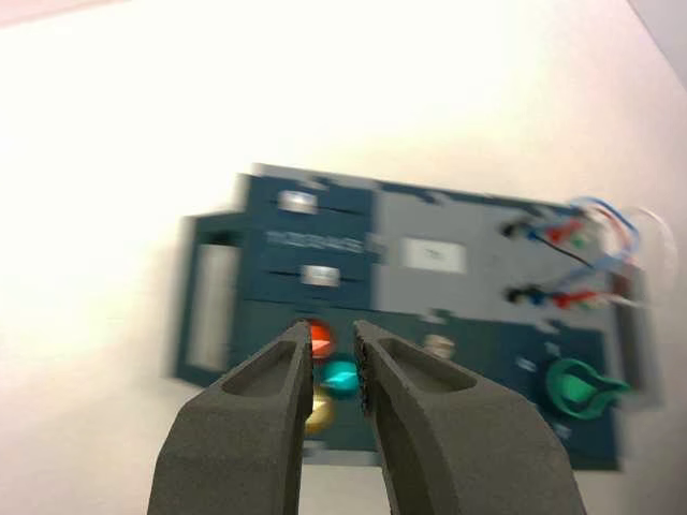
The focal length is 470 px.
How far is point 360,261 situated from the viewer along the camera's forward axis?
14.32 inches

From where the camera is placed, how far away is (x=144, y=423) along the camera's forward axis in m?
0.365

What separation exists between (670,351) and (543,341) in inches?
9.15

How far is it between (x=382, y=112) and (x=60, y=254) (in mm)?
349

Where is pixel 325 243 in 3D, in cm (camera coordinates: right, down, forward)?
(-1.4, -1.1, 36.0)

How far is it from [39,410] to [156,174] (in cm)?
22.5

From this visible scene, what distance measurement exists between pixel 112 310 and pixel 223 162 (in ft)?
0.566

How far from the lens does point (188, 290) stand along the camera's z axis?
325mm

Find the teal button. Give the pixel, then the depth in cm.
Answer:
[341,376], 32.4 cm

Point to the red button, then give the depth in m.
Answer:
(323, 339), 0.332 m

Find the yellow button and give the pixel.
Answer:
(316, 413)

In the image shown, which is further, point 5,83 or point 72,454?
point 5,83

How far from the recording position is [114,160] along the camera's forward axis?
416 mm

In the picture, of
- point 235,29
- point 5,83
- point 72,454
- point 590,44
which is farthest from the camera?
point 590,44

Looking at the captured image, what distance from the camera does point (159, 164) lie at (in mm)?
427

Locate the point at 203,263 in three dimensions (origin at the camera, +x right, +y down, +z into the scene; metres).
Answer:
(-0.103, 0.004, 0.335)

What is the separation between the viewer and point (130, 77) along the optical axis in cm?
44.3

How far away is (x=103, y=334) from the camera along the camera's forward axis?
375 mm

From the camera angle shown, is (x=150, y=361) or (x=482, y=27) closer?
(x=150, y=361)

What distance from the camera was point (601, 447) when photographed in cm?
37.3
